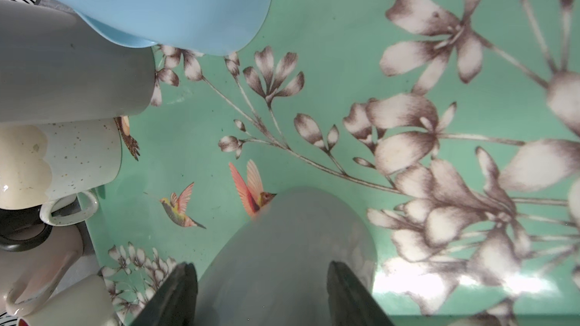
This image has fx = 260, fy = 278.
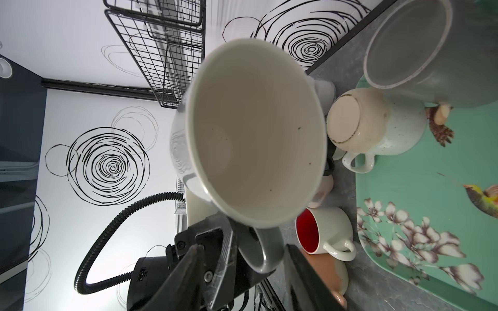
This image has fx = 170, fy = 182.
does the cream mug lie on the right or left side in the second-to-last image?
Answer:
left
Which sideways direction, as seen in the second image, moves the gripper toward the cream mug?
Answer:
right
